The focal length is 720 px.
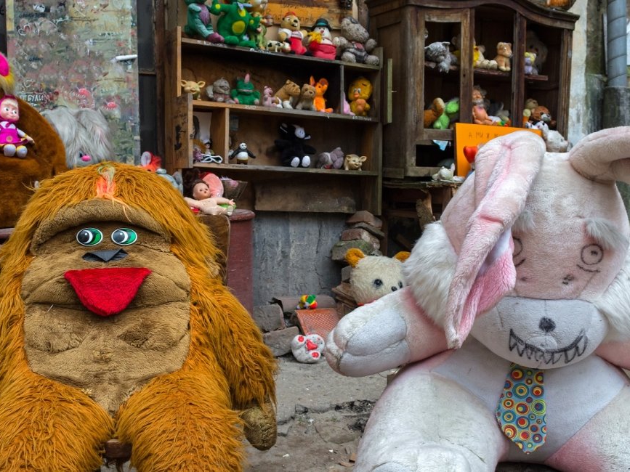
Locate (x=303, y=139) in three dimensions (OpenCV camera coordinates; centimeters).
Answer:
(-8, -69, 515)

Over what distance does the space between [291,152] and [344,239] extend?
30.8 inches

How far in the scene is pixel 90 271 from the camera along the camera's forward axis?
6.46ft

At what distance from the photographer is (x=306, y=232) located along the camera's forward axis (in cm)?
538

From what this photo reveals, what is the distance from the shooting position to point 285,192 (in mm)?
5236

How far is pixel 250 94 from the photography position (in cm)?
483

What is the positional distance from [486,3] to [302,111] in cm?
170

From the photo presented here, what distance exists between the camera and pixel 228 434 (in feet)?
6.11

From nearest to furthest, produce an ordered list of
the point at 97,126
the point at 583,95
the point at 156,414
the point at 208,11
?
the point at 156,414 → the point at 97,126 → the point at 208,11 → the point at 583,95

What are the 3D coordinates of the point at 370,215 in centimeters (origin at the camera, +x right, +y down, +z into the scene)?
(42, -16, 540)

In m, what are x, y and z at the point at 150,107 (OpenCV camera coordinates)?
(-1.08, -0.84, 4.73)

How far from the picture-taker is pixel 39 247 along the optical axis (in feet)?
6.88

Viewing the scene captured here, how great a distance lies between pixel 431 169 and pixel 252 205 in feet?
4.35

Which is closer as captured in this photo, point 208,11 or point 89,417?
point 89,417

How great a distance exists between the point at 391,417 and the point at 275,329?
9.37ft

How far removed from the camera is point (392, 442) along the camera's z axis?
1771mm

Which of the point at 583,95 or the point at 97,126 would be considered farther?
the point at 583,95

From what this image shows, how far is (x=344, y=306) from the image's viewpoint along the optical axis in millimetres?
4905

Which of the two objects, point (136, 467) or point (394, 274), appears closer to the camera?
point (136, 467)

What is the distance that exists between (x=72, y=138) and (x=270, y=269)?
197 centimetres

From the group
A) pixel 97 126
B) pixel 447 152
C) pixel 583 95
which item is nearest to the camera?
pixel 97 126

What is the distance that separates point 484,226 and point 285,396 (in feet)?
7.55

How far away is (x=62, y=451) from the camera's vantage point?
1734 millimetres
